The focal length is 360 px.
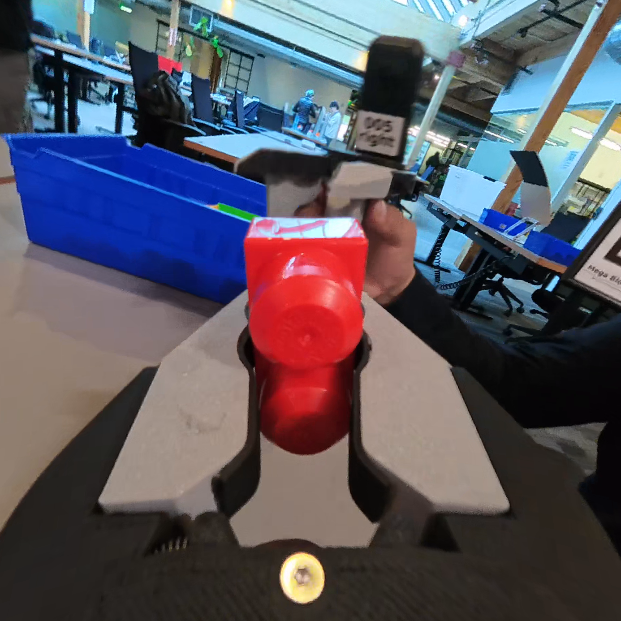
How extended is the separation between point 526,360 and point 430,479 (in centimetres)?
44.2

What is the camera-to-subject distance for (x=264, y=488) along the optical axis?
8.67 inches

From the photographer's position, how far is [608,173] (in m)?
4.910

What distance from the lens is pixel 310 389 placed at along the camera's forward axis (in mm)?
96

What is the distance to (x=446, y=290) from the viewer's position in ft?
11.407

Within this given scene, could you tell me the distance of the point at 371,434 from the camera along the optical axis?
74 millimetres

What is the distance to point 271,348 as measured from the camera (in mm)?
87

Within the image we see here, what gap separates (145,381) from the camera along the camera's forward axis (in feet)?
0.286

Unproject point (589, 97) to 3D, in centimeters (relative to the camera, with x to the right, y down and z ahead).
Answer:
(348.9, -264.5, 469.7)

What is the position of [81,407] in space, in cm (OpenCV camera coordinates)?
(-14.9, 6.4, 22.9)

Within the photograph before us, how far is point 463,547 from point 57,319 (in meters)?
0.335

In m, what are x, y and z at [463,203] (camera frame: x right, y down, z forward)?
(1.494, -1.033, 3.604)

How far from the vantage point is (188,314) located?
366mm

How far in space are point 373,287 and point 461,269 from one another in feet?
14.870

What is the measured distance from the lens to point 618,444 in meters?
0.383
